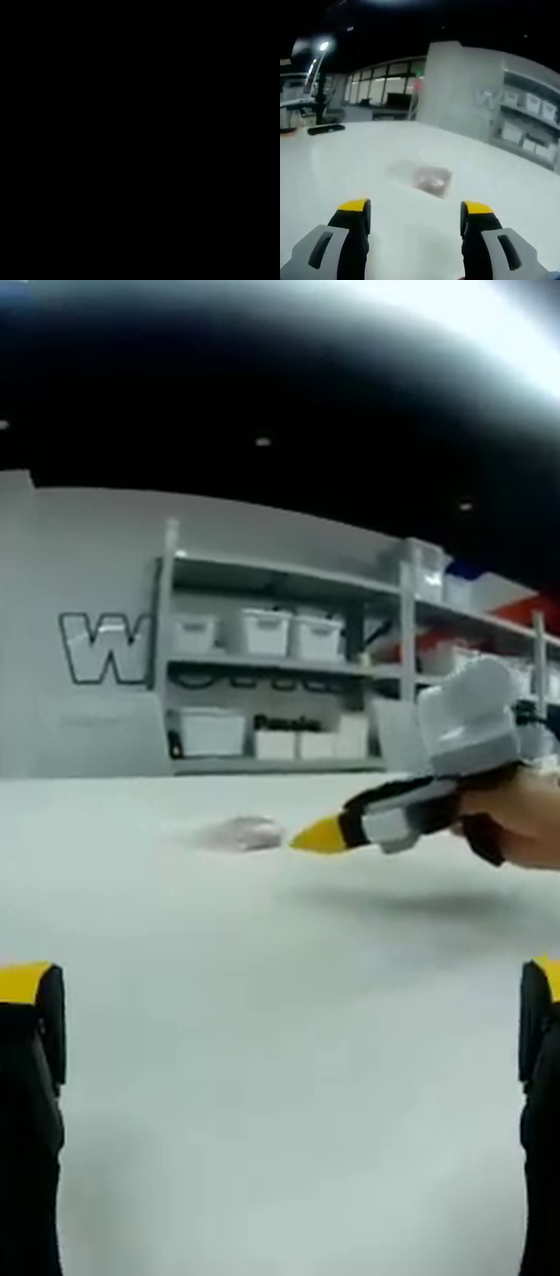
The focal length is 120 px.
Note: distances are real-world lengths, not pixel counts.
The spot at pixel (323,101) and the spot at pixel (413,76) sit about 312.6 cm from each other.
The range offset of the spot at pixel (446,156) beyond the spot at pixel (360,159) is 13.4 cm.
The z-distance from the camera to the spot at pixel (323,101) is 51.9 cm.
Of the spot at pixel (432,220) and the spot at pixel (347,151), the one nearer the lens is the spot at pixel (432,220).
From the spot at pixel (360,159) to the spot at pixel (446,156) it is 26.2 cm.
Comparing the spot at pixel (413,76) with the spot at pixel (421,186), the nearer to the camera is the spot at pixel (421,186).
